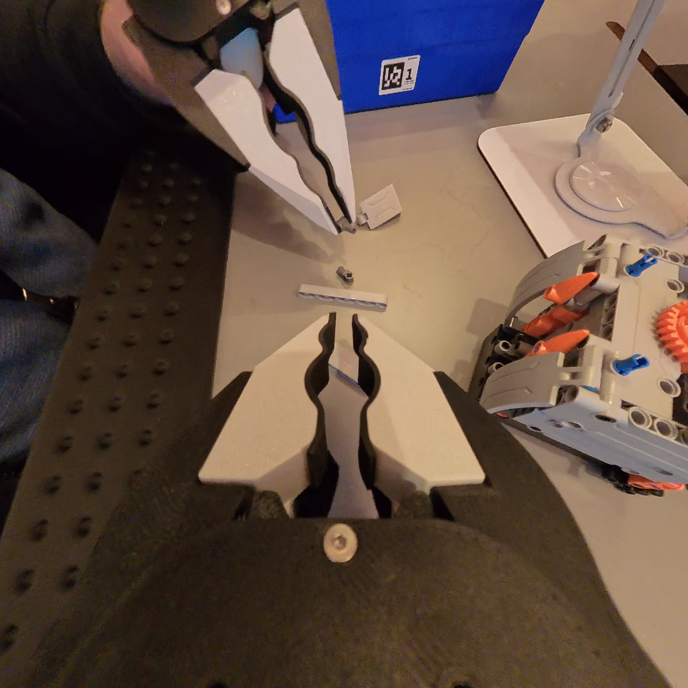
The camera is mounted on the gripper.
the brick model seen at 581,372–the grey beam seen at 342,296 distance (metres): 0.154
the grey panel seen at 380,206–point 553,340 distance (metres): 0.184
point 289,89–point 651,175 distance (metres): 0.351
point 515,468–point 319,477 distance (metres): 0.048
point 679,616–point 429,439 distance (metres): 0.211
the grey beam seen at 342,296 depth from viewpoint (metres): 0.224
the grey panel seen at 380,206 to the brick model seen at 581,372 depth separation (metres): 0.143
